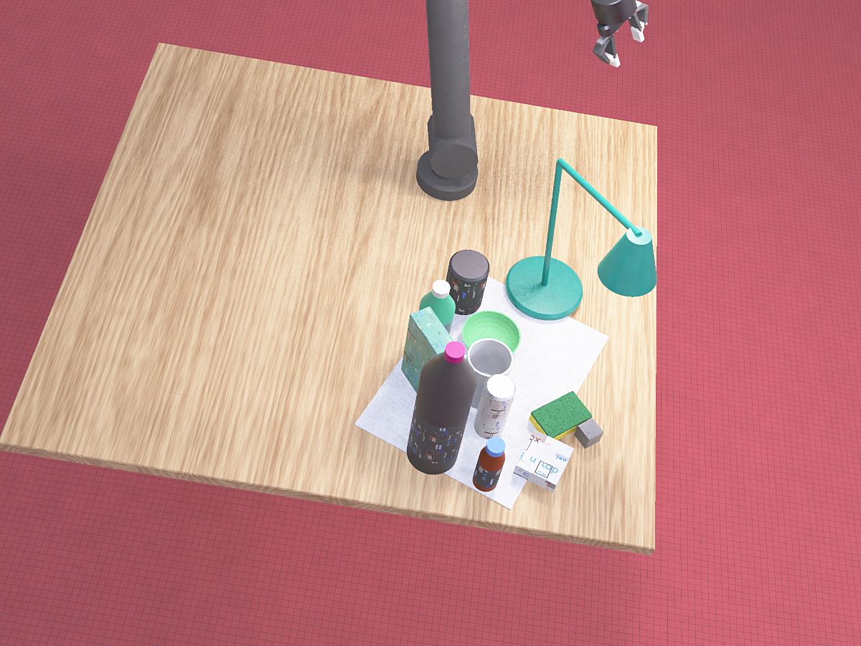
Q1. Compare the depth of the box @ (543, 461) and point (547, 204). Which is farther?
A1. The farther one is point (547, 204).

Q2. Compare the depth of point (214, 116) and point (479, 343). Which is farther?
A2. The farther one is point (214, 116).

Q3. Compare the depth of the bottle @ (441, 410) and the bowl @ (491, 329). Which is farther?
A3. The farther one is the bowl.

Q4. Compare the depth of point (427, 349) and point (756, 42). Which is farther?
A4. The farther one is point (756, 42).

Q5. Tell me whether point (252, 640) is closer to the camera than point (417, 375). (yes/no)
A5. No.

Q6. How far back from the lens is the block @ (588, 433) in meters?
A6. 1.95m or so.

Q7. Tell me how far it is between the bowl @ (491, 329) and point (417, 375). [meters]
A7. Looks like 0.20m.

